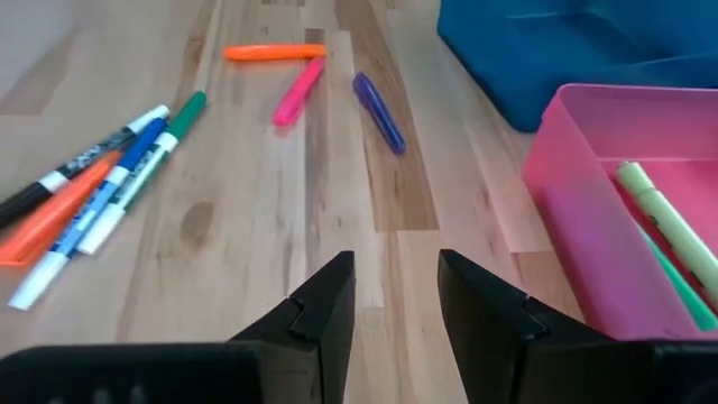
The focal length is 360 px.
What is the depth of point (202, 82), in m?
0.292
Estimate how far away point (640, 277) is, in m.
0.177
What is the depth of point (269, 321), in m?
0.065
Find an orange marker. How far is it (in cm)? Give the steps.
Position in the image: (28, 242)
Endpoints: (50, 199), (71, 219)
Size in the image = sqrt((71 - 50)^2 + (219 - 199)^2) = 29 px
True size ≈ 1.6 cm
Depth = focal length * true size / size in the image = 360 * 1.6 / 29 = 19.9 cm
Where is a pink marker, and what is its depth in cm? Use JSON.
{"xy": [287, 111], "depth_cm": 27.4}
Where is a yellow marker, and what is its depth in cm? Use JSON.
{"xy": [697, 257], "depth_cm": 23.5}
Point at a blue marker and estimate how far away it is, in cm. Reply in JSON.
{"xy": [36, 282], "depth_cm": 18.2}
